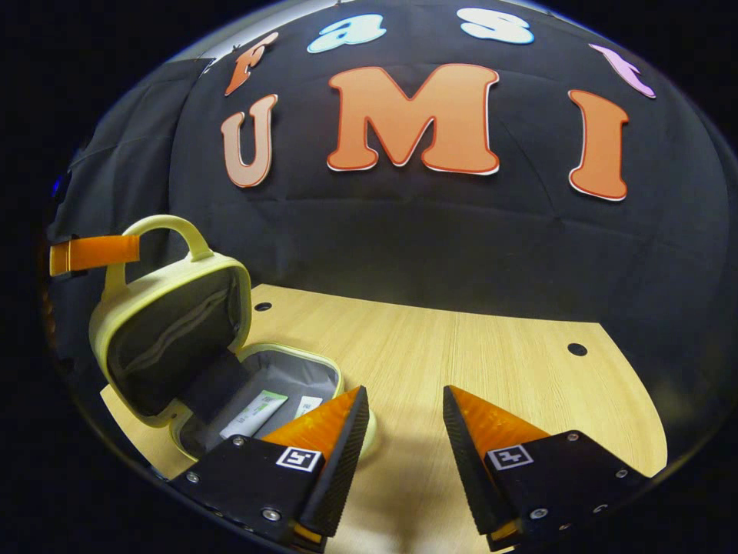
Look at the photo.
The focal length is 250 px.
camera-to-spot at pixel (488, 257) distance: 0.484 meters
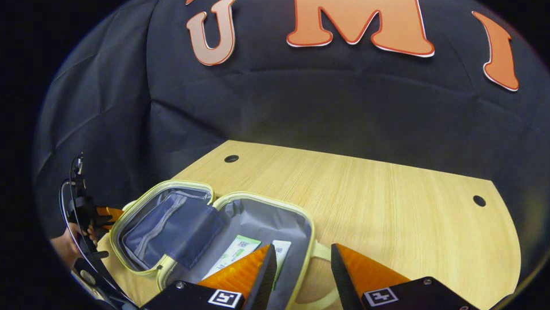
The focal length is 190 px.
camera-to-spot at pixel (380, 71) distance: 0.340 meters
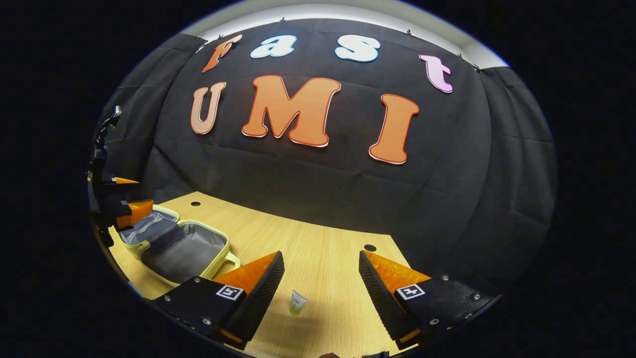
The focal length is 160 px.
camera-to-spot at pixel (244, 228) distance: 0.543 meters
